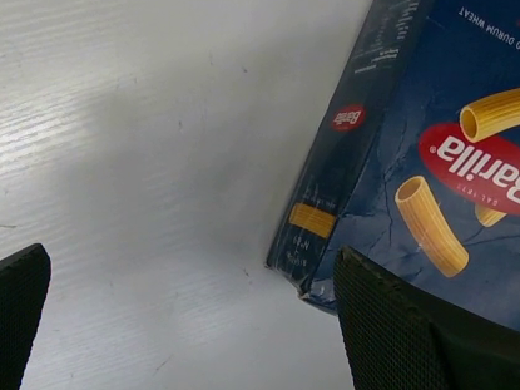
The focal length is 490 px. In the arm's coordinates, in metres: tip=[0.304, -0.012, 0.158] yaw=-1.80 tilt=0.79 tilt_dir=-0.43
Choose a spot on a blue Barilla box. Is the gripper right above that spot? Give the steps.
Blue Barilla box: pixel (456, 163)
Where the gripper would land: (150, 198)
Offset right in the image ≈ 0.152 m
Offset up in the image ≈ 0.023 m
Image right, in the arm's axes = (cos(yaw), sin(yaw)) = (cos(-1.80), sin(-1.80)) = (-0.227, -0.974)
Image up, in the arm's axes = (-sin(yaw), cos(yaw)) = (0.974, -0.227)
Move = offset right * image right + offset up * image up = 0.152 * (-0.227, -0.974) + 0.023 * (0.974, -0.227) = (-0.012, -0.153) m
Goal = tip + move = (0.304, -0.012) + (-0.012, -0.153) = (0.292, -0.165) m
Length of the move = sqrt((-0.012)^2 + (-0.153)^2) = 0.153 m
Lined up (within 0.02 m)? 0.153 >= 0.02, so no
